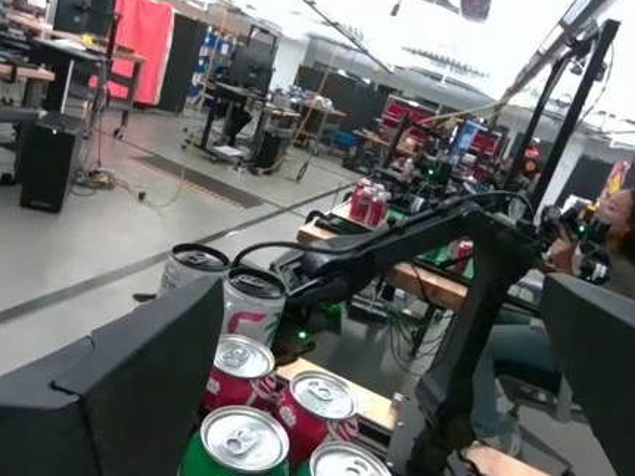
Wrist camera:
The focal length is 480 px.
In the direction the gripper is pointing, how far off is the green can located at (237, 445)? Reply in plain English.
Looks like 118 mm.
What is the forward (approach-axis) distance from the jaw tips to the silver can located at (195, 261)? Reply in plain English.
That'd be 290 mm.
Whether the green can located at (237, 445) is to the gripper's right.
No.
Up or down in my own frame, to aim at the green can located at (237, 445)? Reply in plain English.
I'd say down.
